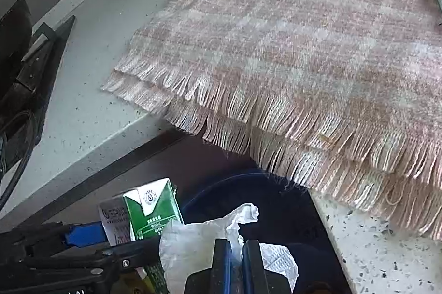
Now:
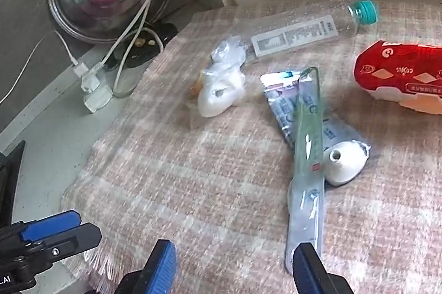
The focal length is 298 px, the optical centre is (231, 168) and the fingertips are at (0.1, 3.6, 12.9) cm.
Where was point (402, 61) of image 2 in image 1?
out of view
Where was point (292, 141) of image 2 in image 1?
out of view
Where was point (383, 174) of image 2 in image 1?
out of view
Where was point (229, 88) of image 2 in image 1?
out of view
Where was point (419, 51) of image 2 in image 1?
out of view
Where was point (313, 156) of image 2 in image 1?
out of view
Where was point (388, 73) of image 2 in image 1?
out of view
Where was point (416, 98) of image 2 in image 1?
out of view
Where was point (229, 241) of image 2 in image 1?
[381, 47]
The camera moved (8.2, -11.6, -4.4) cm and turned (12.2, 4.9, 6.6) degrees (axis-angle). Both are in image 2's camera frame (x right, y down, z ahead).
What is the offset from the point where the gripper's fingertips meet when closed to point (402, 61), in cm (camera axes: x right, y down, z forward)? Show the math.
In image 1: out of view, so can't triangulate
Estimated depth: about 20.4 cm
Right of the camera: about 14.0 cm
Down from the camera: about -8.8 cm
From the fingertips = (right, down, depth) - fingertips = (14.0, -8.8, 20.4) - (0.1, 3.6, 12.9) = (13.9, -12.4, 7.5) cm
Between the fingers? no
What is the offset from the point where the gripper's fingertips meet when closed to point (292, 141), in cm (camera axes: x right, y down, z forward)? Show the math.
In image 1: out of view, so can't triangulate
Estimated depth: about 28.0 cm
Right of the camera = (x - centre x) * depth / focal length = (292 - 231) * 28.0 / 298 = 5.7 cm
Down from the camera = (y - centre y) * depth / focal length = (141 - 168) * 28.0 / 298 = -2.5 cm
From the fingertips = (right, down, depth) - fingertips = (5.7, -2.5, 28.0) - (0.1, 3.6, 12.9) = (5.6, -6.1, 15.1) cm
Between the fingers? no
